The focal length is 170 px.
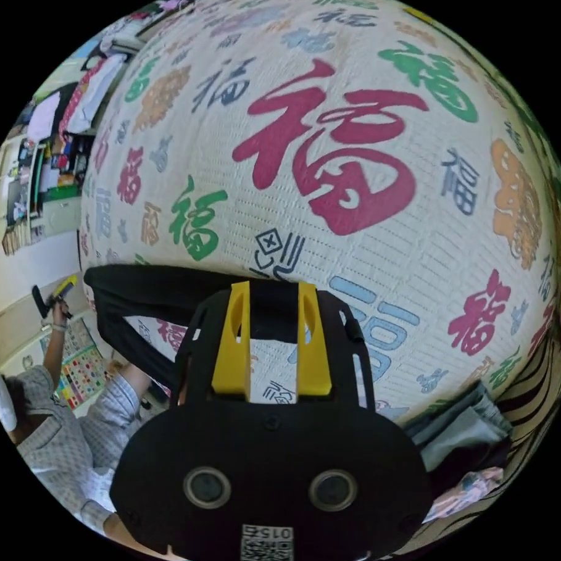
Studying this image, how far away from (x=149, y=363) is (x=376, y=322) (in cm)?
66.1

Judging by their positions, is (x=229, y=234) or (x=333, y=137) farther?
(x=229, y=234)

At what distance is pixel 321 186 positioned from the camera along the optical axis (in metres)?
0.17

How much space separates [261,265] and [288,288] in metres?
0.05

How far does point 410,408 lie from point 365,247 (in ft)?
1.09

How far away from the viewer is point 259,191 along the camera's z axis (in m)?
0.20

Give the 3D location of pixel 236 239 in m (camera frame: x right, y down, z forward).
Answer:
(-0.058, -0.055, 0.223)

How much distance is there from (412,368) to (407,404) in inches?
4.30

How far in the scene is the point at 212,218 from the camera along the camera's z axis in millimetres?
222

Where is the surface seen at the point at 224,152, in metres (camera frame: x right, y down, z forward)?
(-0.073, -0.172, 0.190)

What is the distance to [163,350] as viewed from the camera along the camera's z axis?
38.8 cm

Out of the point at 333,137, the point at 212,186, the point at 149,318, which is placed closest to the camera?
the point at 333,137

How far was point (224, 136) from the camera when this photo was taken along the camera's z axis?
0.600 feet

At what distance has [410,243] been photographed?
163 millimetres

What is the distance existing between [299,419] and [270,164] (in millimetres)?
228

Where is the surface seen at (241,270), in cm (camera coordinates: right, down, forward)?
(-5.2, -1.5, 23.2)

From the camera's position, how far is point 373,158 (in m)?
0.15

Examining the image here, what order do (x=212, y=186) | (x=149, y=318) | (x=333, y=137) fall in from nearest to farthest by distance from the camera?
(x=333, y=137), (x=212, y=186), (x=149, y=318)

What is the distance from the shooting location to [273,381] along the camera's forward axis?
28.6 cm

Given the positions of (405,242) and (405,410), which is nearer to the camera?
(405,242)

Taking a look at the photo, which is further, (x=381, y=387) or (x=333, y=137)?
(x=381, y=387)

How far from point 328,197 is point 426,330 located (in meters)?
0.21

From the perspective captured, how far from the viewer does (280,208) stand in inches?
7.62
